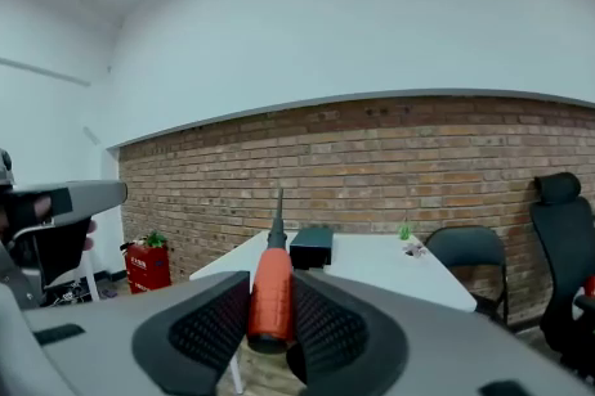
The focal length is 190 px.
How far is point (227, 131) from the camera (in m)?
1.19
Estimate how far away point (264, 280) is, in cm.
10.8
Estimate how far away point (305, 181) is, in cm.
100.7
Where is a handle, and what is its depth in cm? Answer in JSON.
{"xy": [272, 302], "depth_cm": 9.9}
